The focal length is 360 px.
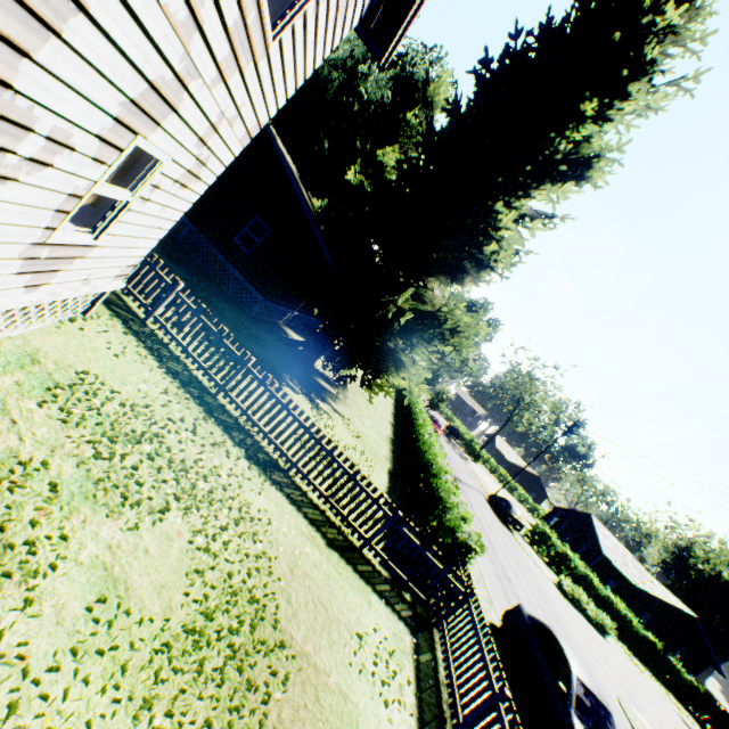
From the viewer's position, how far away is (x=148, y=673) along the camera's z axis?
3521 millimetres

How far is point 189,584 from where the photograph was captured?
4.51 meters

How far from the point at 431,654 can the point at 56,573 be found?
715cm

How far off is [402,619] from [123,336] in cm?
835

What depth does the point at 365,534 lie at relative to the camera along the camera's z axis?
8633 mm

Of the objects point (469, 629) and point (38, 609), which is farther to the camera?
point (469, 629)

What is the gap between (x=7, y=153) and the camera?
2.80 m

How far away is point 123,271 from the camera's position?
6.73m

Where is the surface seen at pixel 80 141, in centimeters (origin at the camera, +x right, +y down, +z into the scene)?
(-259, -203, 333)

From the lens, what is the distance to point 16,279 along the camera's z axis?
420 centimetres

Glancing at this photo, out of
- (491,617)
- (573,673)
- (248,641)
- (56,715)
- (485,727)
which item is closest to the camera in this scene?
(56,715)

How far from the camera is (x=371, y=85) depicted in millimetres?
31094

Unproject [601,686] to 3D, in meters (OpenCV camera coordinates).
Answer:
(10.48, 14.19, 16.08)

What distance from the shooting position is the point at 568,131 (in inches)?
565

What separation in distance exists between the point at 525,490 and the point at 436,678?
81.2 metres

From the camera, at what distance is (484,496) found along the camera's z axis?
3591cm

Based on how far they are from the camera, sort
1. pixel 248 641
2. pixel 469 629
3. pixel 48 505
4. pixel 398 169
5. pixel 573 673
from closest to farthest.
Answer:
1. pixel 48 505
2. pixel 248 641
3. pixel 469 629
4. pixel 573 673
5. pixel 398 169

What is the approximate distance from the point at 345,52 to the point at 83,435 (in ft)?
117

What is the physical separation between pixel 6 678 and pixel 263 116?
7.66 m

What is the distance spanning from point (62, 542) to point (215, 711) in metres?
2.35

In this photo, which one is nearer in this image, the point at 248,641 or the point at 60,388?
the point at 248,641

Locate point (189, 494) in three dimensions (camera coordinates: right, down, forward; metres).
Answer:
(-2.70, 2.02, 5.63)

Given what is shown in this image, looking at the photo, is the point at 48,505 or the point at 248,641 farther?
the point at 248,641
